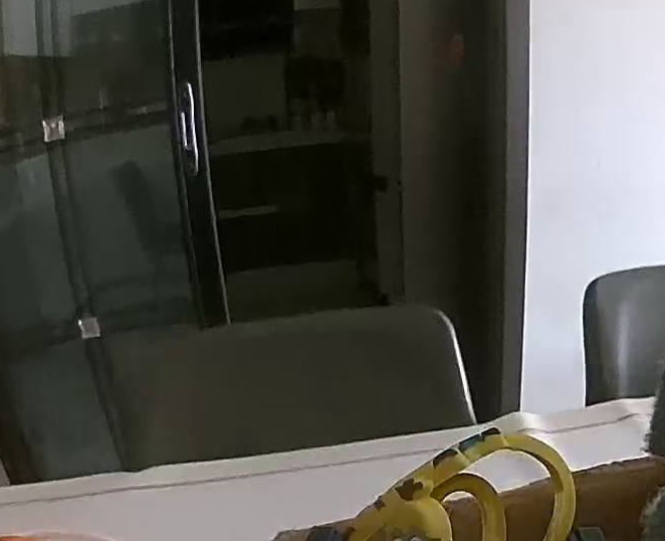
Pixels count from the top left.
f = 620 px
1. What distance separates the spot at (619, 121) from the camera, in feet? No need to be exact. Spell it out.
four feet
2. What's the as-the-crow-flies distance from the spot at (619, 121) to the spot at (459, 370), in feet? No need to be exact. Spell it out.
three feet
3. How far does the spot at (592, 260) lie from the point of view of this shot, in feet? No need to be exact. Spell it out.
five feet
